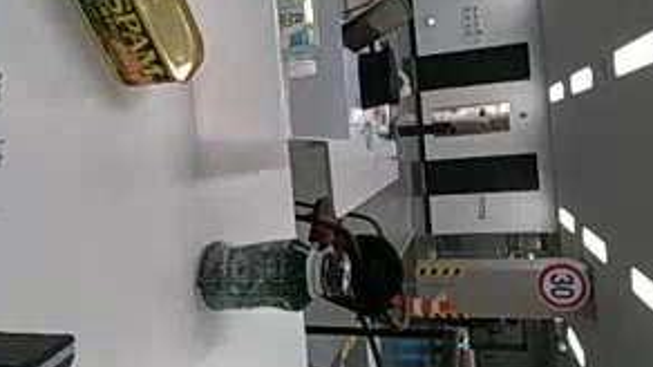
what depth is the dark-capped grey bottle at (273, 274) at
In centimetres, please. around 41.9 centimetres
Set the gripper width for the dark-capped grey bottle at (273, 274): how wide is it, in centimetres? around 5.6 centimetres
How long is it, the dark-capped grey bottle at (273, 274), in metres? around 0.138 metres
